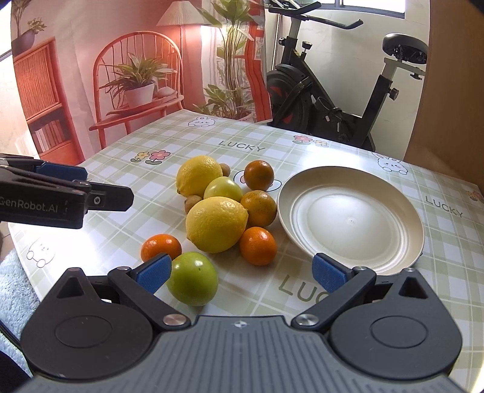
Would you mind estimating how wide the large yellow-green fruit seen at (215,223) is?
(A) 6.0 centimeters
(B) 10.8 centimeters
A
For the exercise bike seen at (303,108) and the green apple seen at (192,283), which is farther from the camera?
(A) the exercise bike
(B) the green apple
A
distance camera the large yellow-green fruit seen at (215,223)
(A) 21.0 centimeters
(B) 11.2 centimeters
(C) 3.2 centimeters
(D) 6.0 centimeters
A
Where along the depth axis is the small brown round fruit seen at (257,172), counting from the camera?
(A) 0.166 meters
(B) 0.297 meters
B
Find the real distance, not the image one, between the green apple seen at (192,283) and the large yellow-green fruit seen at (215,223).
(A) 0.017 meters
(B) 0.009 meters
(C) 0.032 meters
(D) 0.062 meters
D
